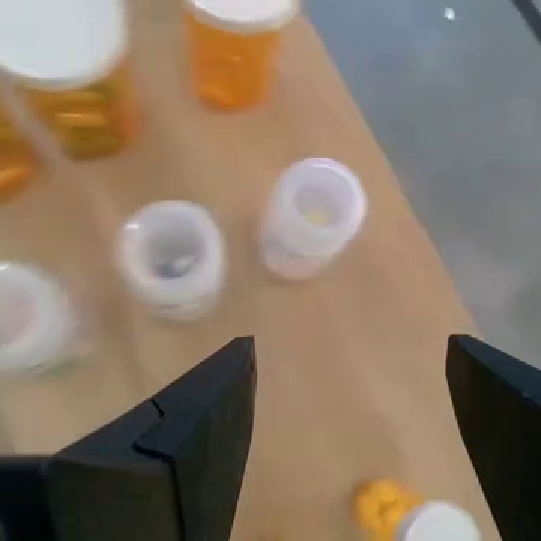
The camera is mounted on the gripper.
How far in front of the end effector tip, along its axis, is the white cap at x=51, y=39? 69 millimeters
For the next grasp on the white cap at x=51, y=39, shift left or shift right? left
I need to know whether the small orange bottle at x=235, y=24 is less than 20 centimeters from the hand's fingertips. yep
